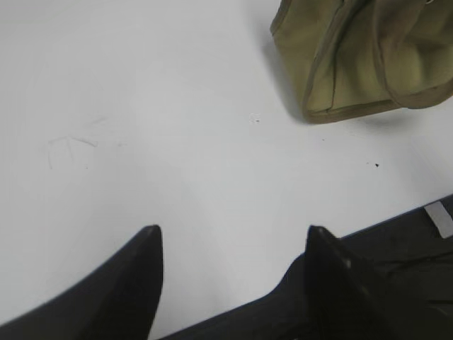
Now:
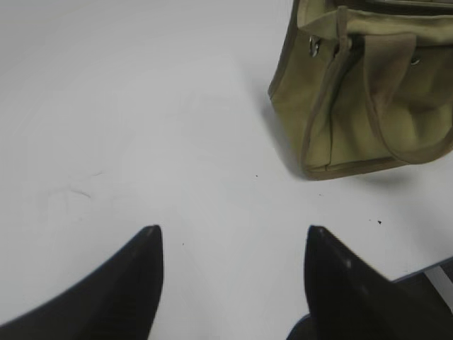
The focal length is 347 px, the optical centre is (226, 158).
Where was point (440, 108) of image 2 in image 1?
[450, 47]
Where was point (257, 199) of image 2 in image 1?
[258, 145]
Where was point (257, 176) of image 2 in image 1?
[257, 120]
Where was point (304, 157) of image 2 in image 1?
[305, 102]
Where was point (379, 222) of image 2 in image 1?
[377, 164]
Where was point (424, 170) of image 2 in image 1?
[426, 110]
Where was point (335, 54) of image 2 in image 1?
[343, 1]
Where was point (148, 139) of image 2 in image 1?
[145, 83]
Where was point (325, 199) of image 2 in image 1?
[325, 143]
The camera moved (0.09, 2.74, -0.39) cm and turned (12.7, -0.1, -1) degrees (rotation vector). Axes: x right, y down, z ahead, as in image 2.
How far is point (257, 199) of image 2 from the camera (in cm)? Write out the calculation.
In image 1: (258, 145)
Lens distortion: small
With the camera's turn undone = (258, 145) rotated by (-12.7, 0.1, 1) degrees = (259, 223)
Parallax in y = 223 - 199 = 24 px
Pixels from centre = 223 - 158 = 65 px
Depth = (focal length * move down - pixels from centre * move ahead) / parallax = (347 * 2.74 - 65 * (-0.39)) / 24 = (950.78 - (-25.35)) / 24 = 976.13 / 24 = 40.7 cm
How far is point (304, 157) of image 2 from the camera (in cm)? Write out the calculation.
In image 1: (305, 102)
Lens distortion: small
With the camera's turn undone = (305, 102) rotated by (-12.7, 0.1, 1) degrees = (305, 181)
Parallax in y = 181 - 157 = 24 px
Pixels from centre = 181 - 158 = 23 px
Depth = (focal length * move down - pixels from centre * move ahead) / parallax = (347 * 2.74 - 23 * (-0.39)) / 24 = (950.78 - (-8.97)) / 24 = 959.75 / 24 = 40.0 cm
